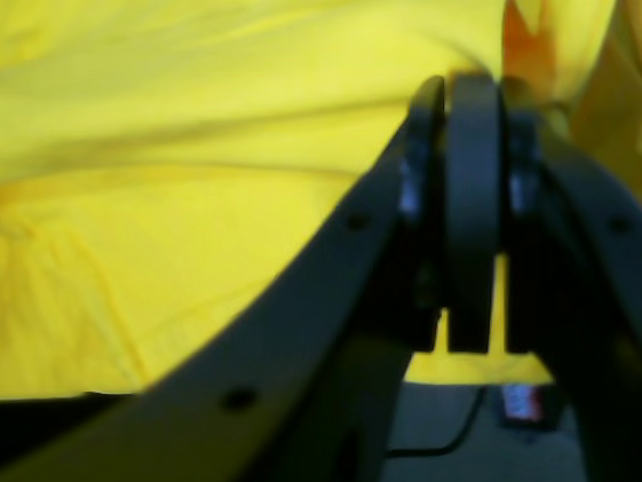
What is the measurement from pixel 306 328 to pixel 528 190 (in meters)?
0.039

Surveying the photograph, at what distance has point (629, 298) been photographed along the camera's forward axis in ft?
0.212

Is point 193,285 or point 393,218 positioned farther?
point 193,285

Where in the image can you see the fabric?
[151,52]

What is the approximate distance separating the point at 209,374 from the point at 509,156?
0.051 m

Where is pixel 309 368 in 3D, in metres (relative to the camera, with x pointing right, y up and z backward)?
(-0.001, -0.012, -0.066)

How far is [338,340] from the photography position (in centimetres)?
6.9

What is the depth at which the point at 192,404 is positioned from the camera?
64 millimetres

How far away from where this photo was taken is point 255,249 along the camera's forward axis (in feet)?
0.695

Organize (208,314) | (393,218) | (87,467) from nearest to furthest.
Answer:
(87,467), (393,218), (208,314)

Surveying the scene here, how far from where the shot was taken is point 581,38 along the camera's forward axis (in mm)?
148

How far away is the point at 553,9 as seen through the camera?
0.499ft

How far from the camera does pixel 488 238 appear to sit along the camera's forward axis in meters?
0.085

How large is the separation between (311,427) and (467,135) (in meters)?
0.047

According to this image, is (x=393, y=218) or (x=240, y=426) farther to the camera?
(x=393, y=218)

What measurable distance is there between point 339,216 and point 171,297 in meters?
0.156

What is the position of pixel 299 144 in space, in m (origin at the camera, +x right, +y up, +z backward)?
(-0.005, 0.028, -0.189)

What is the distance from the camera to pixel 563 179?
3.33 inches
